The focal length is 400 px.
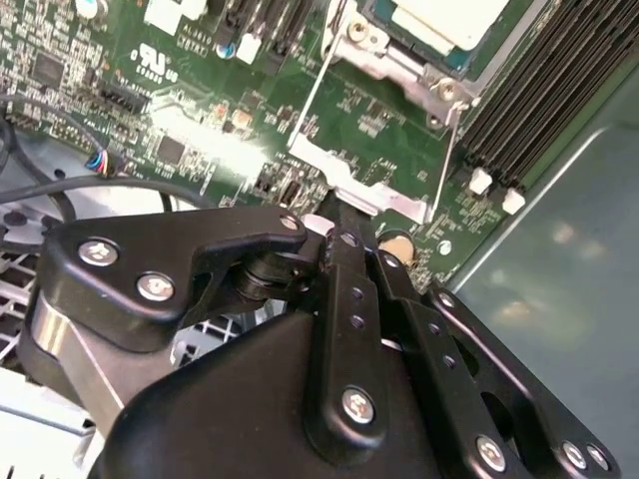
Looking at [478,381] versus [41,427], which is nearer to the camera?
[478,381]

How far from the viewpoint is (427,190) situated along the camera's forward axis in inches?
7.75

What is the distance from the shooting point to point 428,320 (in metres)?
0.098

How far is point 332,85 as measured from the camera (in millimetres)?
173

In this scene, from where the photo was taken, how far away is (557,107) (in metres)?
0.178

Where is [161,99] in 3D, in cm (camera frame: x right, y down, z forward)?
(-6.9, -6.1, 17.5)

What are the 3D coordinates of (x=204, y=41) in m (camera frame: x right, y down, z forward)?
(-0.047, -0.082, 0.164)

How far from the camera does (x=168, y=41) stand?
0.164 meters

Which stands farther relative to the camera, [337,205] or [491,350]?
[337,205]

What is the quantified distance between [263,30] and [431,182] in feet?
0.338

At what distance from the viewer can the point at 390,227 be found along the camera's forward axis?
20.7cm

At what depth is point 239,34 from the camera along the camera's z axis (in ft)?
0.499

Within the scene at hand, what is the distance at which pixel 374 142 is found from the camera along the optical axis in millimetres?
185

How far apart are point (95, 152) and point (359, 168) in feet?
0.396

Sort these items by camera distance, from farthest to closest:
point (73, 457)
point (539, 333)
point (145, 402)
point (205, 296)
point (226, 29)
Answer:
point (539, 333), point (73, 457), point (226, 29), point (205, 296), point (145, 402)

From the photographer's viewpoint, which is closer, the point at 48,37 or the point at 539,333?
the point at 48,37

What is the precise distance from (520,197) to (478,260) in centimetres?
4.3

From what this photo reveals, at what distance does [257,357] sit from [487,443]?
0.042 metres

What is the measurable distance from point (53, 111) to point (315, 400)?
0.596 feet

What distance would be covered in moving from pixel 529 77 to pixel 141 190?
0.637 ft

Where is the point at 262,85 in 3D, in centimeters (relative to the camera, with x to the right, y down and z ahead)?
(-2.4, -6.7, 17.3)

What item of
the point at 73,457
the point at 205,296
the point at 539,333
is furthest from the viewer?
the point at 539,333

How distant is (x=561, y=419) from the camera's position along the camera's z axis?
0.089 meters
